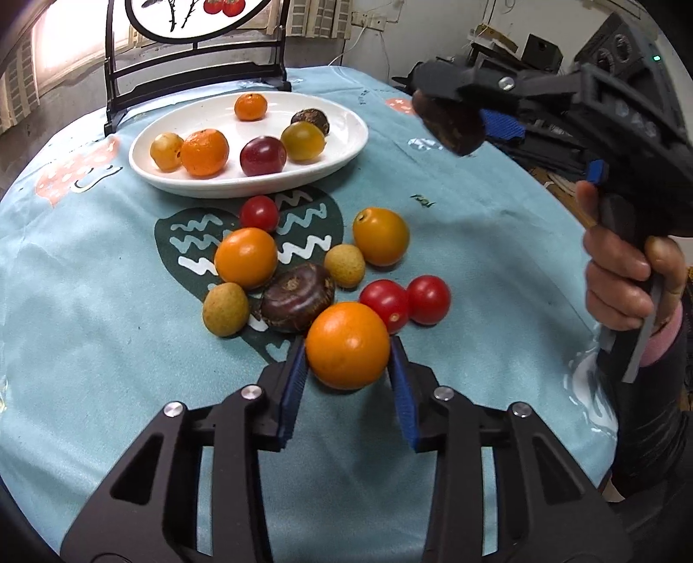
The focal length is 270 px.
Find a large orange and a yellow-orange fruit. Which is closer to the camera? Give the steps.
Large orange: at (347, 345), depth ≈ 10.3 cm
Yellow-orange fruit: at (380, 236), depth ≈ 16.0 cm
Compare the depths: 10.3 < 16.0
Answer: large orange
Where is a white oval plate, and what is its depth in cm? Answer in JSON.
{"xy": [341, 116], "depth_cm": 29.0}
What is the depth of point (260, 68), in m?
0.400
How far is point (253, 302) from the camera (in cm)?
15.0
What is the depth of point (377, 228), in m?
0.160
